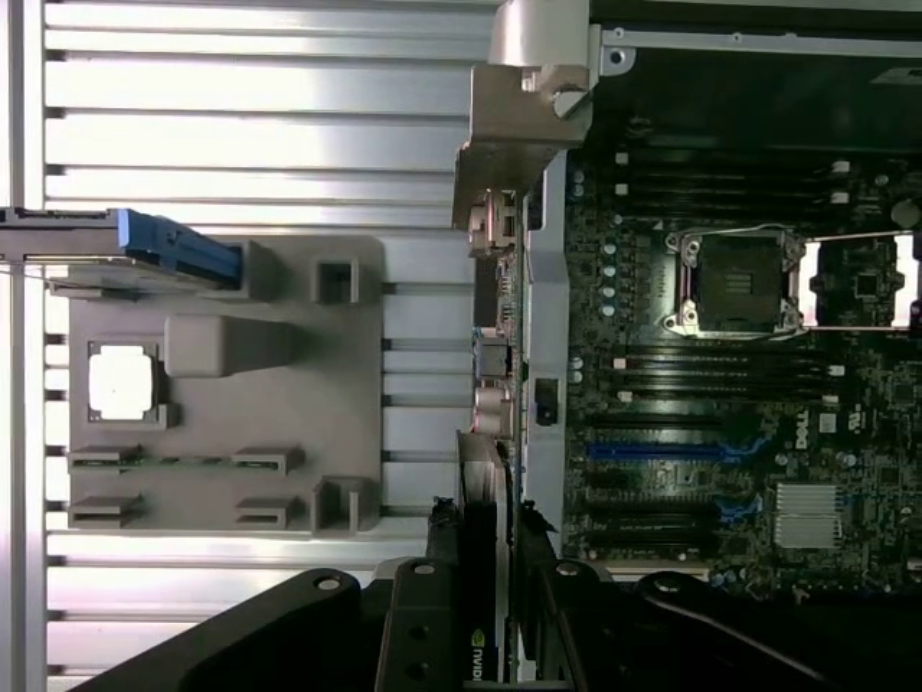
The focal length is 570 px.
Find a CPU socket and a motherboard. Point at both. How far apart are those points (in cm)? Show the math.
CPU socket: at (738, 273), depth ~ 38.7 cm
Motherboard: at (744, 389), depth ~ 39.0 cm
Difference in the image plane ~ 8.1 cm
Depth difference = 39.0 - 38.7 = 0.3 cm
Distance = sqrt(difference in the image plane**2 + depth difference**2) = sqrt(8.1**2 + 0.3**2) = 8.1 cm
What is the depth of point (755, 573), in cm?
39.5
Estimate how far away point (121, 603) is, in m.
0.409
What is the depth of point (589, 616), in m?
0.089
